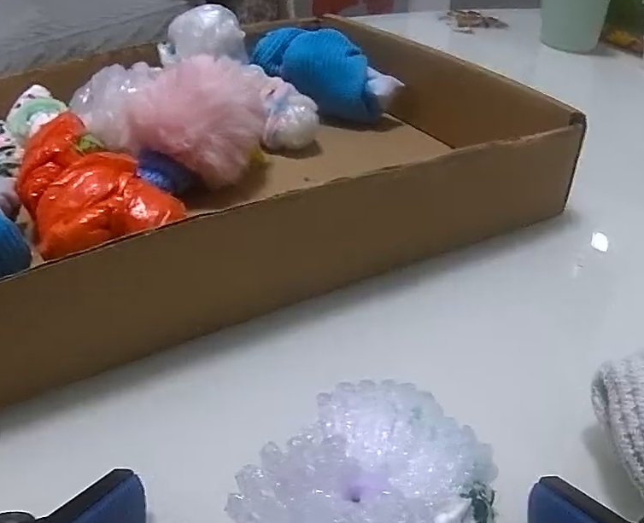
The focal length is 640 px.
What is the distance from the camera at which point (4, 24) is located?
1095 mm

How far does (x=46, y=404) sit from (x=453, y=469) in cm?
12.6

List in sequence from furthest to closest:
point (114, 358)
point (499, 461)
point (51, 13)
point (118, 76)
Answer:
point (51, 13) → point (118, 76) → point (114, 358) → point (499, 461)

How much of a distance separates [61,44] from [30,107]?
87.9 cm

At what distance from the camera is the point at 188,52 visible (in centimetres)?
32.3

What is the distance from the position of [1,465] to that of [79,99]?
21.9 centimetres

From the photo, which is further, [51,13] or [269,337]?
[51,13]

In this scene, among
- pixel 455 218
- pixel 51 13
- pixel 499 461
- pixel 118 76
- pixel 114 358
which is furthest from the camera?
pixel 51 13

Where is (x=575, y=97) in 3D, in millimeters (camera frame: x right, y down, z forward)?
(188, -127, 447)

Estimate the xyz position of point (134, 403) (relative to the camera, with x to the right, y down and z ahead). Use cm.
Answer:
(-5.6, 4.2, 18.4)

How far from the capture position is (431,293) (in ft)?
0.759

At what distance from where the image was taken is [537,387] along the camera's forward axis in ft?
0.625

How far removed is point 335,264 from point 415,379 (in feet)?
0.172

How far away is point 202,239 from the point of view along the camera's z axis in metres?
0.188

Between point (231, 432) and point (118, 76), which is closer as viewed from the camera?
point (231, 432)

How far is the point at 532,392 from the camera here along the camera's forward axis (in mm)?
189

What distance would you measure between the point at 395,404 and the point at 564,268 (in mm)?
138

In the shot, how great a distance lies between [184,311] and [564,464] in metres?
0.124

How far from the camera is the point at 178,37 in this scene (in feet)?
1.068

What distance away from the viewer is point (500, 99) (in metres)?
0.294

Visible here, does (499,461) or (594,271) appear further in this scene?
(594,271)

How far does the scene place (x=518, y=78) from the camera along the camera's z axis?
0.475 m

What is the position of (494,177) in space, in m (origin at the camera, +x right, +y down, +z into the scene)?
(0.066, -0.034, 0.242)
